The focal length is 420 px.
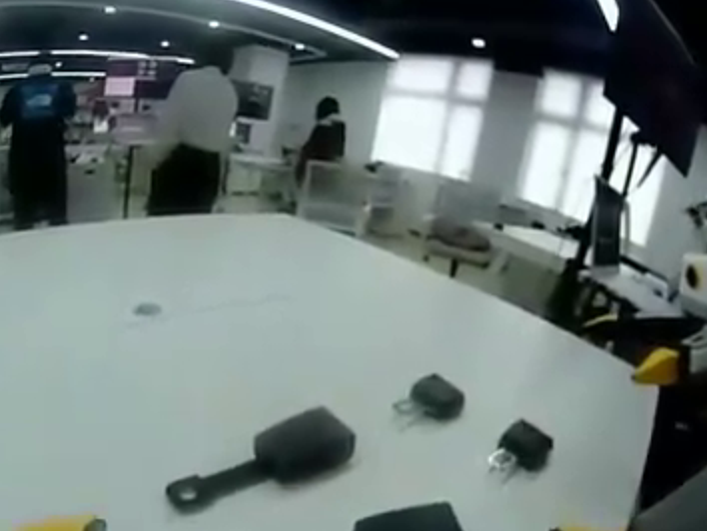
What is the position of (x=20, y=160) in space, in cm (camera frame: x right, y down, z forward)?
(-202.2, -75.1, 198.6)

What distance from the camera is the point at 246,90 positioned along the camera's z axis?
604.0 cm

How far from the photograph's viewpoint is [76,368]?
0.37 m

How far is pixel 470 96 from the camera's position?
5306 mm

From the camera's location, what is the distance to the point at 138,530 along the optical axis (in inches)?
8.70

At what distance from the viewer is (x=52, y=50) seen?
4473 millimetres

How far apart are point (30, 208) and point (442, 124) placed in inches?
195.53

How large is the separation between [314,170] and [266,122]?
2.31 metres

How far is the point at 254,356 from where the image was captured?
1.605 ft

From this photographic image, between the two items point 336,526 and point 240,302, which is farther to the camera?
point 240,302

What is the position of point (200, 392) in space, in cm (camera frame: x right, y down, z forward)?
(-15.5, 12.7, 39.5)

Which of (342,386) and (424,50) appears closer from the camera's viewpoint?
(342,386)

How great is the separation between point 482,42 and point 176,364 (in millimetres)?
5896

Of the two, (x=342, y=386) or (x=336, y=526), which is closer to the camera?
(x=336, y=526)

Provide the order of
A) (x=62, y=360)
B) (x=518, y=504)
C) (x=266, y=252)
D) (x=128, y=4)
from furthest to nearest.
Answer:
(x=128, y=4)
(x=266, y=252)
(x=62, y=360)
(x=518, y=504)

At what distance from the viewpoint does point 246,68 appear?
19.994 feet

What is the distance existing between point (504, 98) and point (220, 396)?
5627 mm

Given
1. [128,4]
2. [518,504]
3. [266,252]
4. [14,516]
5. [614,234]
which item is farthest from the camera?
[128,4]

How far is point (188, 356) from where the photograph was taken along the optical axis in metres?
0.46

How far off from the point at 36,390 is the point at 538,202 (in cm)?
531.3

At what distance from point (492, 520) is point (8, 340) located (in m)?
0.56

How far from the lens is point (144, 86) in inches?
191.73

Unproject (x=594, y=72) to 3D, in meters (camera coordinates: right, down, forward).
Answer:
(2.971, -2.475, 4.248)
